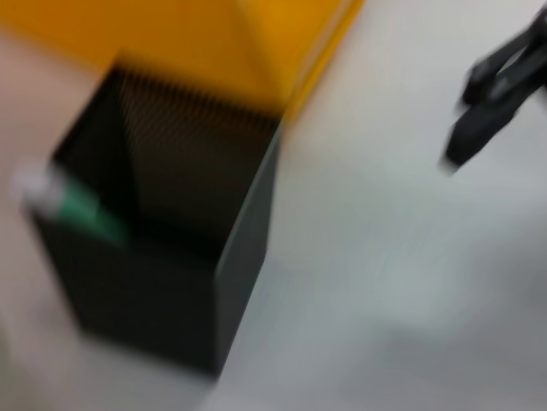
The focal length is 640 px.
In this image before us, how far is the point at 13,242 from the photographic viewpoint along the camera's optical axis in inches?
12.89

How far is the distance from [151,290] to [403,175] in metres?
0.179

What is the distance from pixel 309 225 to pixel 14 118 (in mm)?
177

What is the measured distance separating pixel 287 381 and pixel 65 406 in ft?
0.322

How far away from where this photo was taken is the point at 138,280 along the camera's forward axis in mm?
232

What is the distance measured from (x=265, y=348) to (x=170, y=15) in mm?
167

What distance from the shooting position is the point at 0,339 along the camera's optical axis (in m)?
0.300

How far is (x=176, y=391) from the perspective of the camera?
0.293m

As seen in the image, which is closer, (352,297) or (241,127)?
(241,127)

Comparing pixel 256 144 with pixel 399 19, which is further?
pixel 399 19

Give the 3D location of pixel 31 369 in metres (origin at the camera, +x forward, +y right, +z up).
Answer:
(0.294, -0.108, -0.073)

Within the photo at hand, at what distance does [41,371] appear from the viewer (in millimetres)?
294

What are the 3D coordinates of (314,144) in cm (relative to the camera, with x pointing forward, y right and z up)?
(37.1, 2.3, 3.5)

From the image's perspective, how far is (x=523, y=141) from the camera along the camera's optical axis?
380 mm

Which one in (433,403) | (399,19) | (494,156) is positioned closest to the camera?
(433,403)

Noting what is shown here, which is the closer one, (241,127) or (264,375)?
(241,127)

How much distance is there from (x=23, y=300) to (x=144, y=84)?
0.128m

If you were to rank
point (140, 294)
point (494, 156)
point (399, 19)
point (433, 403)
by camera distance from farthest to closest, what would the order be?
point (399, 19) > point (494, 156) > point (433, 403) > point (140, 294)

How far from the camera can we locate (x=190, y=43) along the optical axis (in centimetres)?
32.5

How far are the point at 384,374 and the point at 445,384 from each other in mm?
29

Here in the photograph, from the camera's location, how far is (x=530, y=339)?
314mm

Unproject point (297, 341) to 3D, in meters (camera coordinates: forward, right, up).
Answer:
(0.307, 0.011, -0.064)

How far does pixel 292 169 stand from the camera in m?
0.361
